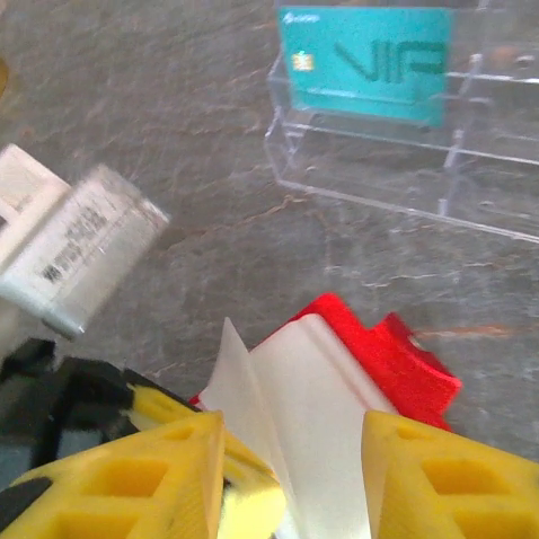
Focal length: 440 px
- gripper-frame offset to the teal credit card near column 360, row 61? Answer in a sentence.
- The hand-frame displacement from the fingertips to the teal credit card near column 360, row 61 is 32 millimeters right, 69 millimeters up and 166 millimeters forward.
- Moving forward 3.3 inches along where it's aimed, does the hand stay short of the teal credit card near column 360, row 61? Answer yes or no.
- yes
